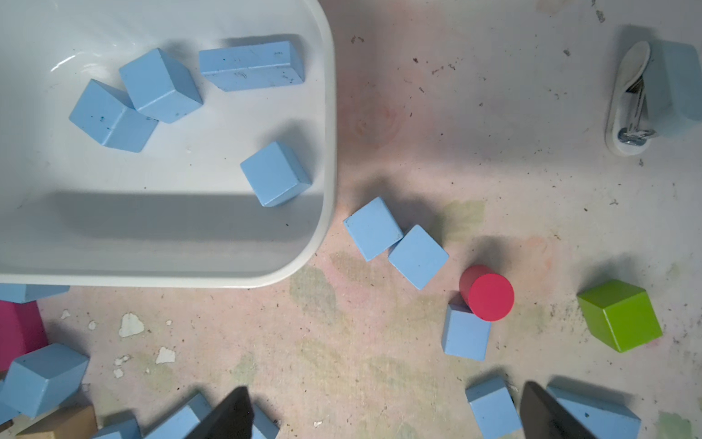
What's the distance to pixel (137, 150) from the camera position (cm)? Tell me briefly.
Pixel (137, 150) appears at a camera distance of 24.9 centimeters.
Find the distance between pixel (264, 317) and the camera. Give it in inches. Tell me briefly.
Along the camera's viewing axis, pixel (264, 317) is 9.6 inches out.
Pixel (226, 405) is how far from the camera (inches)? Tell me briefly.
The range from the camera to pixel (226, 405) is 3.4 inches.
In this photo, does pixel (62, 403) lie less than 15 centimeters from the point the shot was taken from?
no
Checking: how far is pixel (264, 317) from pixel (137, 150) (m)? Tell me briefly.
Pixel (264, 317) and pixel (137, 150) are 0.153 meters apart.
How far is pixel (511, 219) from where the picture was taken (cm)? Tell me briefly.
Pixel (511, 219) lies at roughly 21.7 centimeters from the camera.
